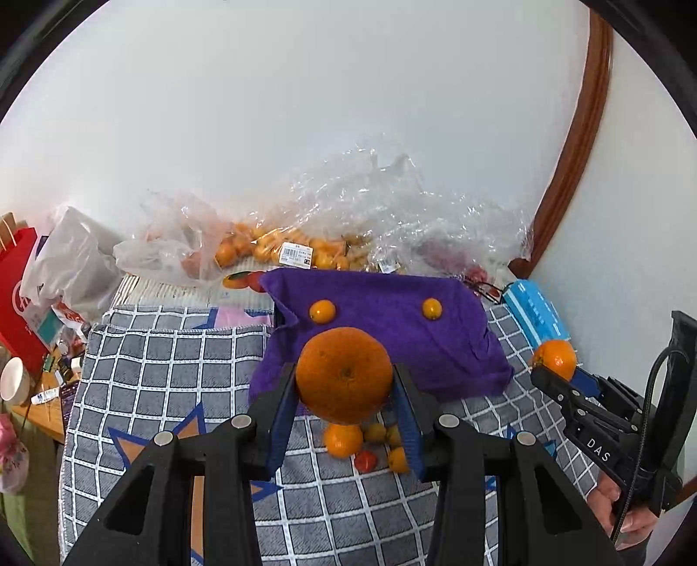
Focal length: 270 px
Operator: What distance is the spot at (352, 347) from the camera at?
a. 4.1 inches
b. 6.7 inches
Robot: a. 4.1 inches
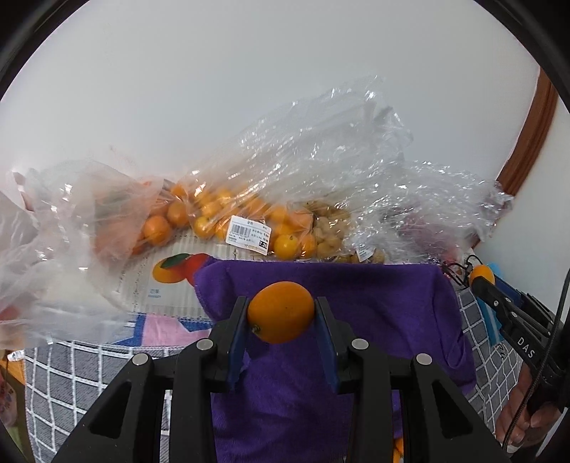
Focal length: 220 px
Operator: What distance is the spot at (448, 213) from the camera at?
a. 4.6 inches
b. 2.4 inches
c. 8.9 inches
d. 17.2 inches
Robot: c. 8.9 inches
